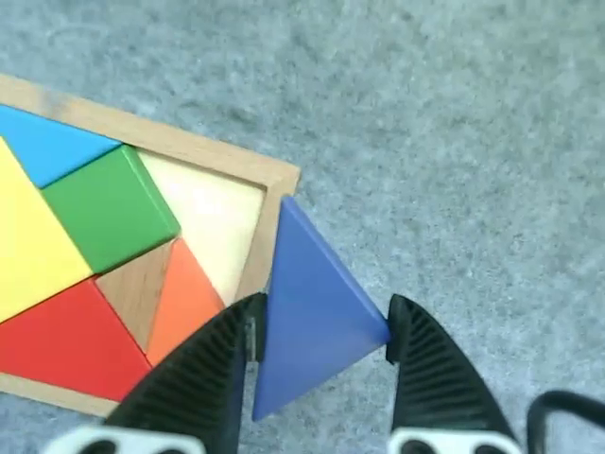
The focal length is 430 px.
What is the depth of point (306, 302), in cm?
10.9
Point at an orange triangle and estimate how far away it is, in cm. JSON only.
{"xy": [185, 298], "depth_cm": 16.1}
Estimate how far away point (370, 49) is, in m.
0.153
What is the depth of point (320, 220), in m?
0.166
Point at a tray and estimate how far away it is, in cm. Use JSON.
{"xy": [189, 151], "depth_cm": 15.0}
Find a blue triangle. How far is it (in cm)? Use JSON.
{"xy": [307, 283], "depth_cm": 10.7}
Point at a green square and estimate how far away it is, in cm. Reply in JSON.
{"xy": [109, 203], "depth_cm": 15.2}
